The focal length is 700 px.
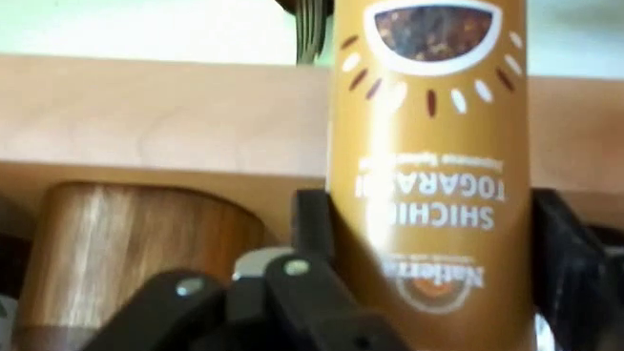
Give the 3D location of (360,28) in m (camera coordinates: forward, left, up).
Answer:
(0.161, -0.011, 0.034)

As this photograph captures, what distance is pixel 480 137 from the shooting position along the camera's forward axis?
148mm

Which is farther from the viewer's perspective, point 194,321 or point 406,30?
point 406,30

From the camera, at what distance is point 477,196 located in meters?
0.14

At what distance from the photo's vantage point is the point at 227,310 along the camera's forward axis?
120 millimetres

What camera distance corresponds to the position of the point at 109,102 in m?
0.24

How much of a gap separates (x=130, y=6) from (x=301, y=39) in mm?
176

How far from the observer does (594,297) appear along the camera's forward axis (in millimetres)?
130

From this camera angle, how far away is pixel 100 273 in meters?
0.25

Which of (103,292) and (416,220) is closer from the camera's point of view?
(416,220)

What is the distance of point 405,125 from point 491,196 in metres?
0.02

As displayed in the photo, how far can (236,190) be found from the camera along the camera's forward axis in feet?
0.84

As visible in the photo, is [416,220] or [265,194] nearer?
[416,220]

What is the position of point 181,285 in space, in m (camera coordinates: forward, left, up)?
(0.115, 0.022, -0.018)

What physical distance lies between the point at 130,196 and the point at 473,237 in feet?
0.50

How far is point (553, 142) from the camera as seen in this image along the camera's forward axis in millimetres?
231

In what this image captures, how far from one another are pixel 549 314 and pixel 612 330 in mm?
36

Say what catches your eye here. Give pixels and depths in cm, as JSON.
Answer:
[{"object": "brown bottle", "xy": [430, 118], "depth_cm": 14.8}]
